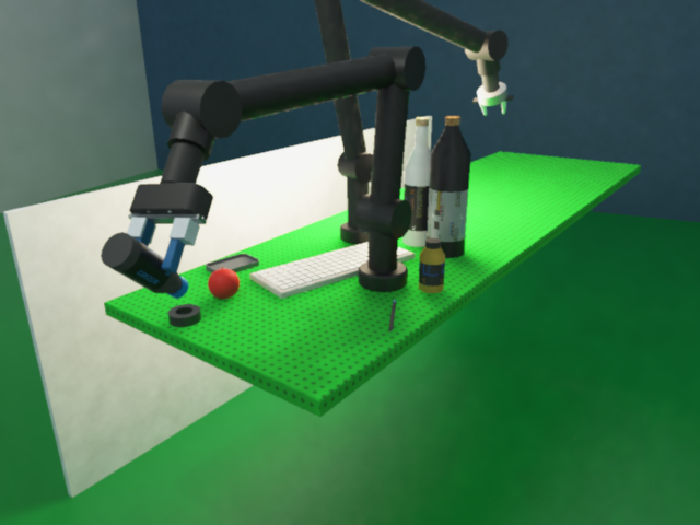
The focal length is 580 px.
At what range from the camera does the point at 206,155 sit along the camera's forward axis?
2.617ft

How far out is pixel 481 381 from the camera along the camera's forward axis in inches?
83.06

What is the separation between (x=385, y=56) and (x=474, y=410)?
4.254ft

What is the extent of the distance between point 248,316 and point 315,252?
0.362 meters

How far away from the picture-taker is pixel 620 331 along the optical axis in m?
2.457

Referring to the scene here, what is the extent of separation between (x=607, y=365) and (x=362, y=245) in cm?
131.4

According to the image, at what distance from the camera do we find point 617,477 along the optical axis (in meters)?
1.657

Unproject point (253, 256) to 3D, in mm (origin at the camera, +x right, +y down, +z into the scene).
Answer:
(-224, -14, 1330)

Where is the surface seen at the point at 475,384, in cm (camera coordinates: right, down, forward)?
(44.5, 43.5, 209.0)

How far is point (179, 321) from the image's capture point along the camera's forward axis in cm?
102.0

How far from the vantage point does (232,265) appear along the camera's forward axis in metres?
1.303

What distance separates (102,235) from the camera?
1469 millimetres

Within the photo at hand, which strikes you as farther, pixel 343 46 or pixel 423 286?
pixel 343 46

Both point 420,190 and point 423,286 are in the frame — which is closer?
point 423,286

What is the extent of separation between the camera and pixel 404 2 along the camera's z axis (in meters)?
1.301

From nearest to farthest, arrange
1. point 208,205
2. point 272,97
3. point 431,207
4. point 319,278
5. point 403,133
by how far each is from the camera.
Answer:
1. point 208,205
2. point 272,97
3. point 403,133
4. point 319,278
5. point 431,207

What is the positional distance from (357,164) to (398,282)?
1.135ft
